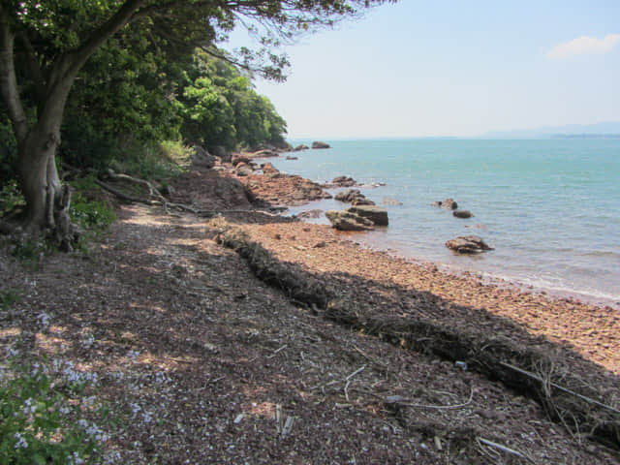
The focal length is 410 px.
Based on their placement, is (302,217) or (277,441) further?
(302,217)

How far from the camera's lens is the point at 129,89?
340 inches

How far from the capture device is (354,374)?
4.18m

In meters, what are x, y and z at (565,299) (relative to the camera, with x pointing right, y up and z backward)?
(5.92, -1.56, -9.55)

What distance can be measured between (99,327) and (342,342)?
2.66 m

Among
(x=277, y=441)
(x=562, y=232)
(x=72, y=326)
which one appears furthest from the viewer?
(x=562, y=232)

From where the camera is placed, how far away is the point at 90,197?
430 inches

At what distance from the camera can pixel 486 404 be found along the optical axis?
13.4 ft

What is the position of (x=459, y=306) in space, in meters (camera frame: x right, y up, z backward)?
(2.86, -1.42, -7.87)

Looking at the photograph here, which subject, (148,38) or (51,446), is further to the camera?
(148,38)

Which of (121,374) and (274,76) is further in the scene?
(274,76)

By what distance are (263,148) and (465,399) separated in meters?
77.3

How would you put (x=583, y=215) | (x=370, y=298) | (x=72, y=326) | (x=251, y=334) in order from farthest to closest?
(x=583, y=215), (x=370, y=298), (x=251, y=334), (x=72, y=326)

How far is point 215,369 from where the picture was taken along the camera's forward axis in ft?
12.3

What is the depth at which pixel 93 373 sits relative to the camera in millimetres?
3203

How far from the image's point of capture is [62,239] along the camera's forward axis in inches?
248

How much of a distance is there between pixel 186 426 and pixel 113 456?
548mm

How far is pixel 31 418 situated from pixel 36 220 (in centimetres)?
484

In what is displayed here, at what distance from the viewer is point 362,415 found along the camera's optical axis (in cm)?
346

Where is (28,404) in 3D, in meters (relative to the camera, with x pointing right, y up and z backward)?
(-1.48, -0.91, -2.17)

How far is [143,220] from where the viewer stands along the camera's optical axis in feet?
35.2

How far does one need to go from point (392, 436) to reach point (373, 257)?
9090 millimetres

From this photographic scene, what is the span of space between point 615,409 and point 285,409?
3.24 meters
